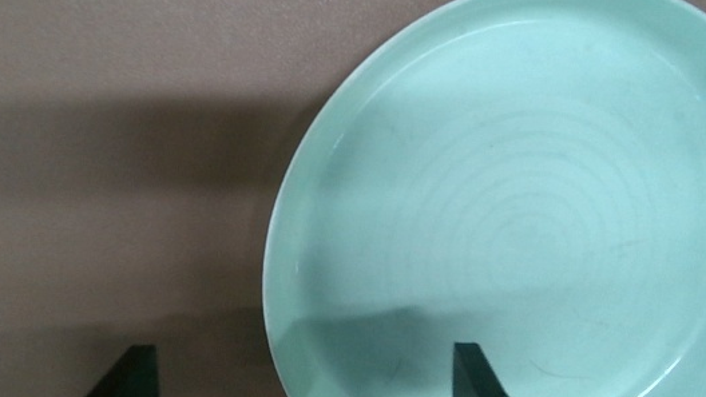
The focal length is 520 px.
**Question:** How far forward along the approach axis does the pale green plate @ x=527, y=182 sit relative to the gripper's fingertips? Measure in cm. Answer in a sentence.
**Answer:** Counting only the direction the gripper points, the pale green plate @ x=527, y=182 is ahead of the jaw tips by 1.5 centimeters.

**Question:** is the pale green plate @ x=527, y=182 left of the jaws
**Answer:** No.

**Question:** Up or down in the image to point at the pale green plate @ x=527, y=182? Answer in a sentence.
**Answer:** In this camera frame, the fingers aim at the pale green plate @ x=527, y=182 once they move up.

